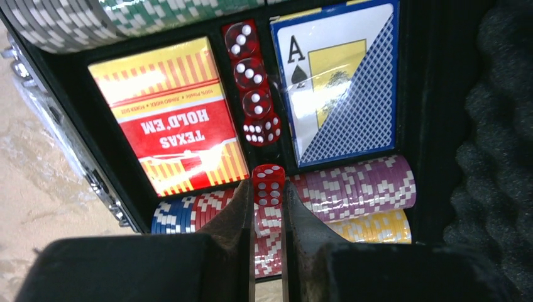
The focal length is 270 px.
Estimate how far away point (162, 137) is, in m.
0.16
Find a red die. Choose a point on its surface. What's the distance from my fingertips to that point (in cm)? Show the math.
Where the fingertips would meet: pixel (268, 203), depth ≈ 14.8 cm
Red die: pixel (269, 173), depth ≈ 14.4 cm
Ahead = object depth - fingertip depth = 14.4 - 14.8 = -0.4 cm
Right of the fingertips ≈ 0.1 cm
Down from the fingertips ≈ -1.6 cm
Total distance = √(ahead² + right² + down²) = √((-0.4)² + 0.1² + (-1.6)²) = 1.7 cm
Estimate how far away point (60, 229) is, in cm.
23.3
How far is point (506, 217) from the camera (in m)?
0.15
